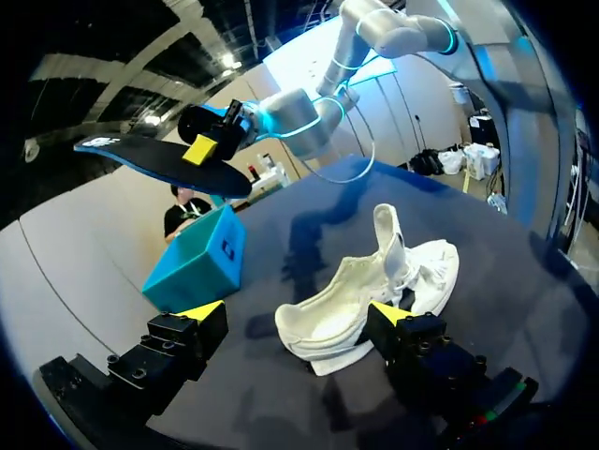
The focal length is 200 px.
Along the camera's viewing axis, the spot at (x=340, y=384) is 206 mm out.
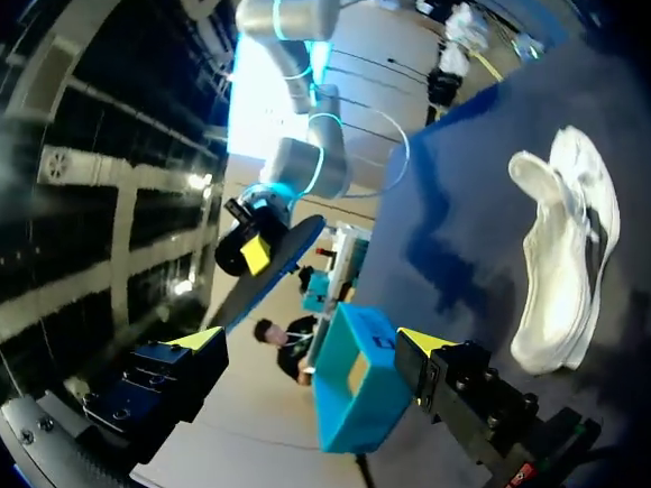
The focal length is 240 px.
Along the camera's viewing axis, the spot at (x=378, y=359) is 421 mm out.
